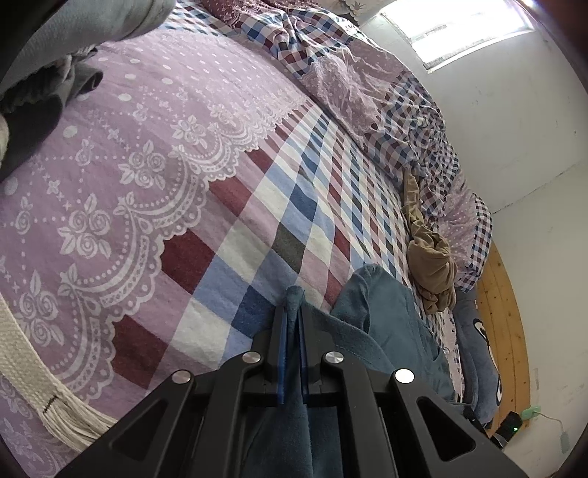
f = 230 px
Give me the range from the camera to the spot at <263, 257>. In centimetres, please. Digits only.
12.5
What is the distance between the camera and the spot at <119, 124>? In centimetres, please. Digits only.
7.8
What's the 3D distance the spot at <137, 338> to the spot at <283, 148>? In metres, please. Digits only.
0.203
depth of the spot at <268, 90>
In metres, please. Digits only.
0.278
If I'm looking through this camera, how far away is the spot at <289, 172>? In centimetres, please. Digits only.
18.1
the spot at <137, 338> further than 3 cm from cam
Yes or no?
Yes.
